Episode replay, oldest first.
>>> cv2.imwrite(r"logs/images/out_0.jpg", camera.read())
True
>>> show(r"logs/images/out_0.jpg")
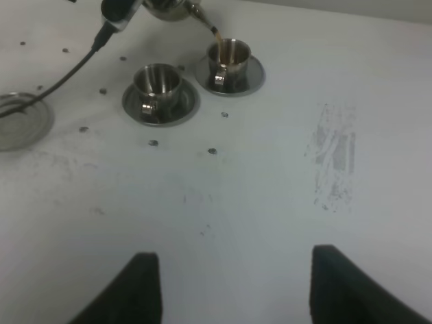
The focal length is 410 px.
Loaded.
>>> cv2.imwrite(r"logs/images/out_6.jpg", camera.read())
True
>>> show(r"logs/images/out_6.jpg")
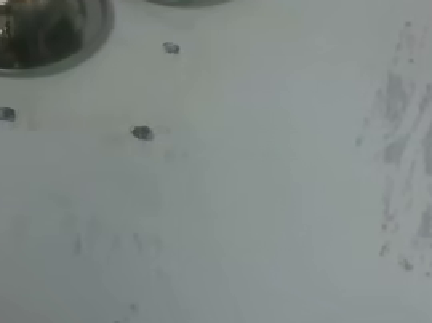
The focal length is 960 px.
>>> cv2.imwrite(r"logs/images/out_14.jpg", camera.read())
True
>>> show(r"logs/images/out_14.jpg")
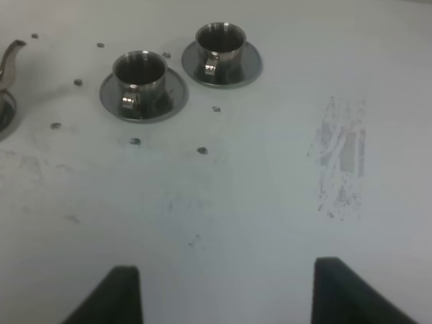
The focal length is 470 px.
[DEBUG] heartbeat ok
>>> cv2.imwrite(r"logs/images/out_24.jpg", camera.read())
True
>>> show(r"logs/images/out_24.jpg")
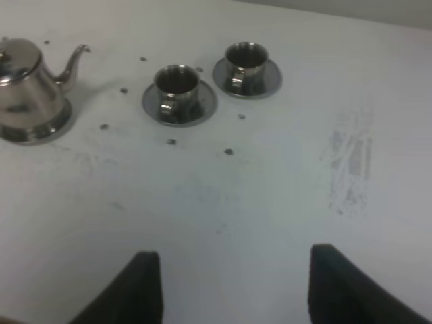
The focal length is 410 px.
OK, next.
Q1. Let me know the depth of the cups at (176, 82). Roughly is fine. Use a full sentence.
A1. The cups at (176, 82) is at a depth of 20 inches.

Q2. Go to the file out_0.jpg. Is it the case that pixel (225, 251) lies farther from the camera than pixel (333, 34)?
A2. no

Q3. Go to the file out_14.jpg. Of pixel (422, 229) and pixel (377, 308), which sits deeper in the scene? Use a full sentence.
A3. Comparing how far pixel (422, 229) and pixel (377, 308) are from the camera, the farther is pixel (422, 229).

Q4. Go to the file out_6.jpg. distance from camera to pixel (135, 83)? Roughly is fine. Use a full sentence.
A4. Seen from the camera, pixel (135, 83) lies at a depth of 19 inches.

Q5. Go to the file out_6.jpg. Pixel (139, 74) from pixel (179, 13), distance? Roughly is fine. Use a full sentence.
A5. A straight line from pixel (139, 74) to pixel (179, 13) would be 2 inches long.

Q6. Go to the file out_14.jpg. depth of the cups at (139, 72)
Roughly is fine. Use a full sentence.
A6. The cups at (139, 72) is at a depth of 20 inches.

